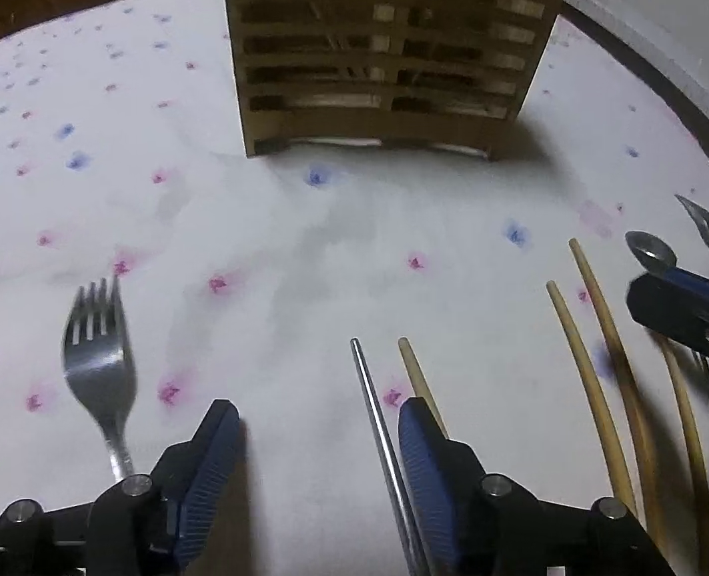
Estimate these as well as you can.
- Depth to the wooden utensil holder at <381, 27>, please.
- 14.7 cm
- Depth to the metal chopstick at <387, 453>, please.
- 12.4 cm
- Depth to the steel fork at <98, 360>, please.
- 12.5 cm
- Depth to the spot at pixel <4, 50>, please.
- 27.5 cm
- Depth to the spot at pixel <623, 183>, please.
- 22.8 cm
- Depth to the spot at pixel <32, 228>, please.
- 15.3 cm
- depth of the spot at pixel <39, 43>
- 27.9 cm
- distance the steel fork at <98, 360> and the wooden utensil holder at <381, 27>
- 17.2 cm
